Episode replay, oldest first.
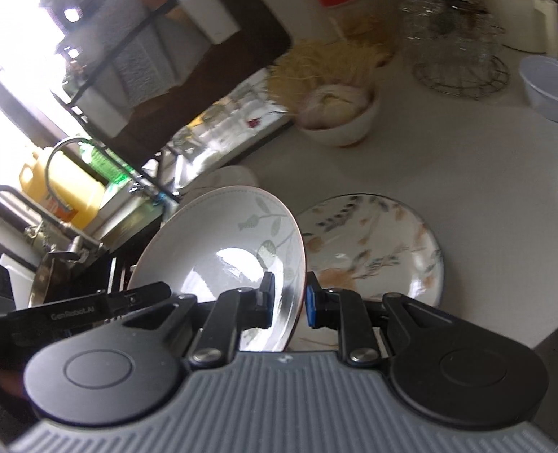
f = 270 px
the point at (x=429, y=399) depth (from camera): 3.8 cm
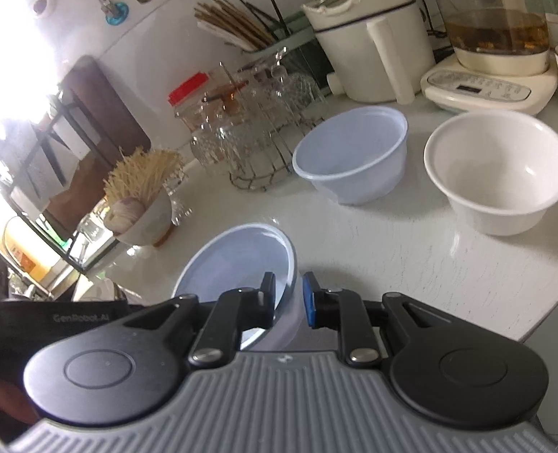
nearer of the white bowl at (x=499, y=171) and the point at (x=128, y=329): the point at (x=128, y=329)
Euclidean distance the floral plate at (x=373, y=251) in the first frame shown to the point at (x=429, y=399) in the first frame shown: 22.7 cm
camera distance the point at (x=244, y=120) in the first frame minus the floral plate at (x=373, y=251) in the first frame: 22.1 cm
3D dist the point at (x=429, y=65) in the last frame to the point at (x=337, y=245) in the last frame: 29.5 cm
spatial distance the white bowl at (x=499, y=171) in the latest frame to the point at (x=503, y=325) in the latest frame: 12.9 cm
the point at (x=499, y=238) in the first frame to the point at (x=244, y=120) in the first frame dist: 45.0 cm
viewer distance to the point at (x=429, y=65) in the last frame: 28.2 cm
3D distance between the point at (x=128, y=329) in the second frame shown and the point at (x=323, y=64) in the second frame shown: 49.5 cm
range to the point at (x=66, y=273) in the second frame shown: 69.5 cm
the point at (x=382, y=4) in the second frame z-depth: 22.3 cm
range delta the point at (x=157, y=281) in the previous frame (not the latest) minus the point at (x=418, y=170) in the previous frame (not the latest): -8.0 cm
